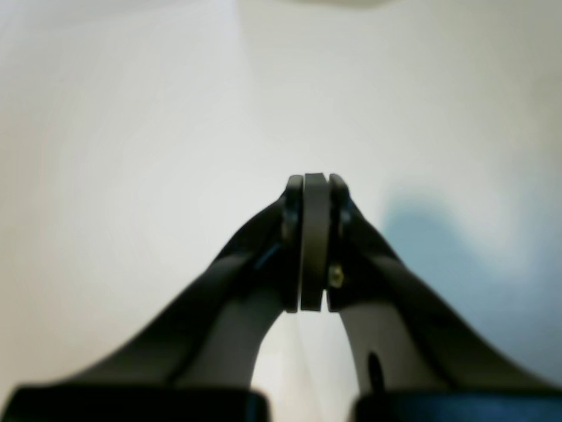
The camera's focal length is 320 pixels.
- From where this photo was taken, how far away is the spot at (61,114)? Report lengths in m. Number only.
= 0.338
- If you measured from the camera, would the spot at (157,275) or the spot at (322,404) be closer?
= spot at (322,404)
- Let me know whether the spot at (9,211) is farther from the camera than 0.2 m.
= Yes.
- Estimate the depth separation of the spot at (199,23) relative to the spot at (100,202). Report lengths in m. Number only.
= 0.050
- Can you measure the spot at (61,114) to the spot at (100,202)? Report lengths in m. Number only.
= 0.127
